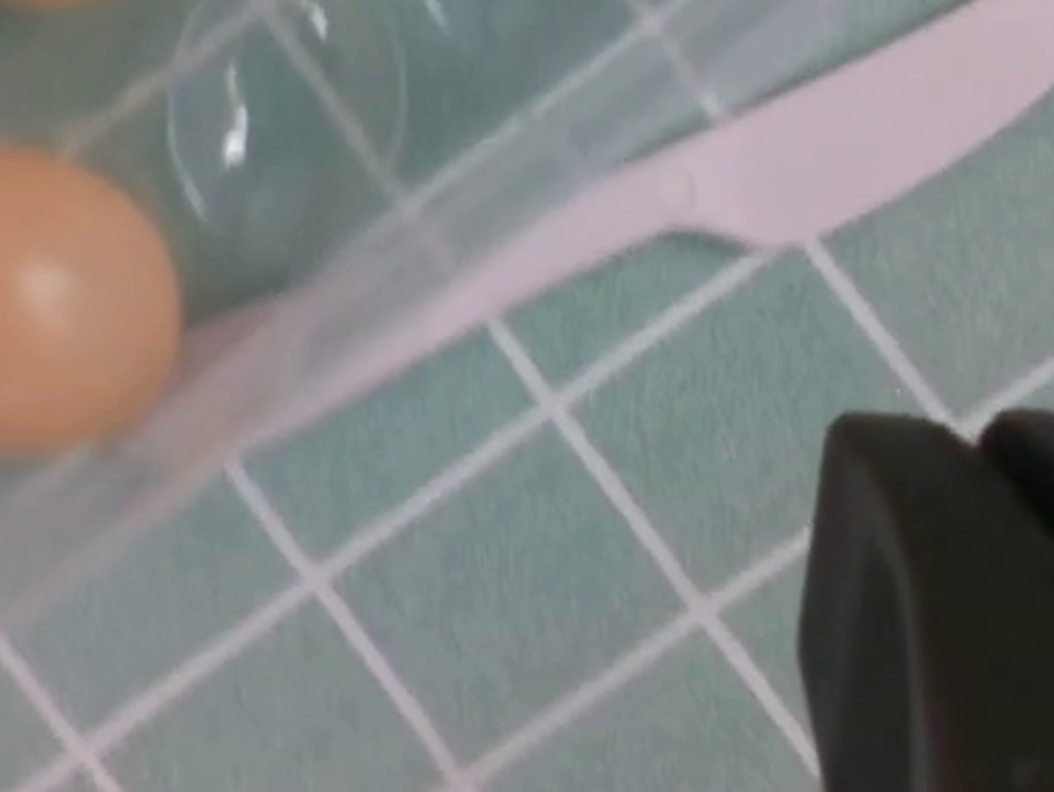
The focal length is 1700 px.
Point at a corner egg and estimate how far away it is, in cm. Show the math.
Location: (4, 300)
Endpoints: (2, 146), (2, 457)
Size in the image = 457 - 146 = 311 px
True size ≈ 4.5 cm
Depth = focal length * true size / size in the image = 1700 * 4.5 / 311 = 24.6 cm
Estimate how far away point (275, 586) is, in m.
0.290
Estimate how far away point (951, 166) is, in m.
0.277
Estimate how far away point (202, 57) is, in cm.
28.1
